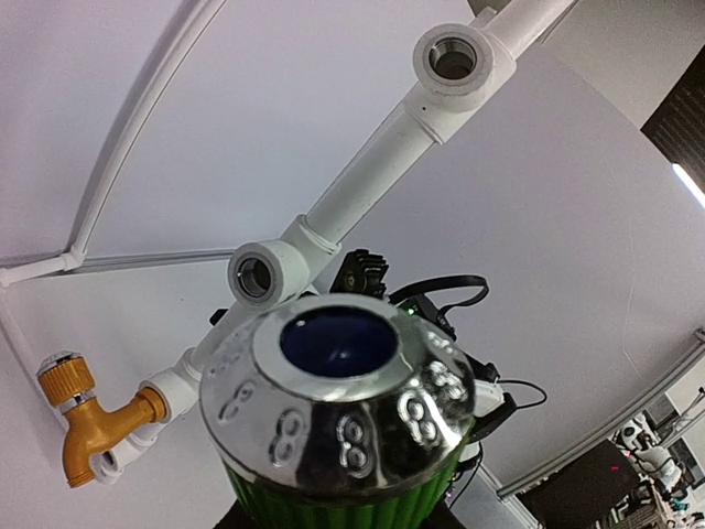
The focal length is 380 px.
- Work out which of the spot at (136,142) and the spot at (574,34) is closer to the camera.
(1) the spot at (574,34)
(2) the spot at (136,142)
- (2)
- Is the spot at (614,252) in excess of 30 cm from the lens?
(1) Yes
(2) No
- (1)
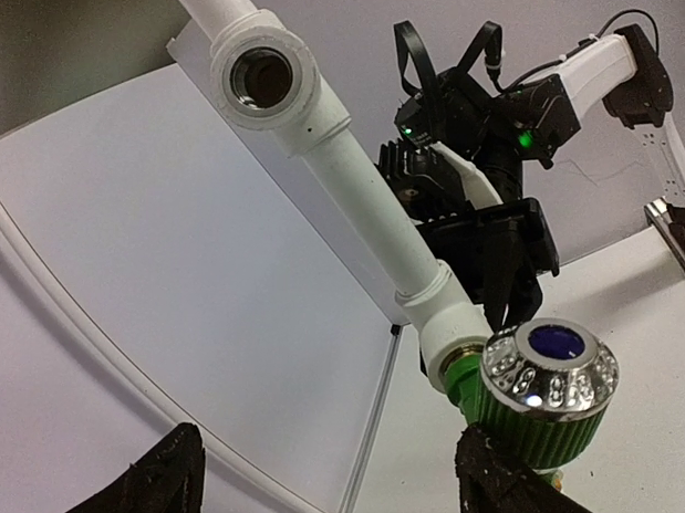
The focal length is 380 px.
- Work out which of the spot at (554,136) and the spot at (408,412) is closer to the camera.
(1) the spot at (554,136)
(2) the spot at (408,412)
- (1)
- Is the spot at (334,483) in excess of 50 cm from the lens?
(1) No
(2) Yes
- (2)
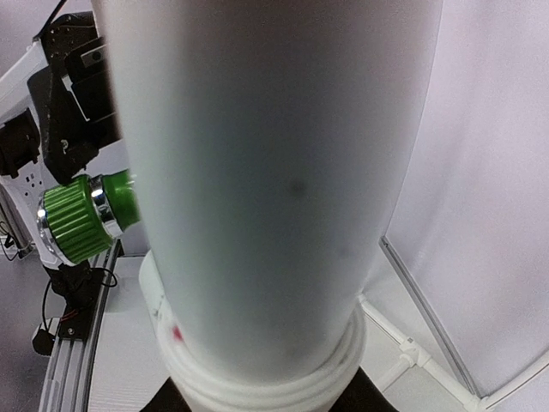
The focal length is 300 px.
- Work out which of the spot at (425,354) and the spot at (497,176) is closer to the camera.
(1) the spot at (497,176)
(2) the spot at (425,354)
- (1)
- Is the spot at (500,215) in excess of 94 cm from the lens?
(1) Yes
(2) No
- (2)
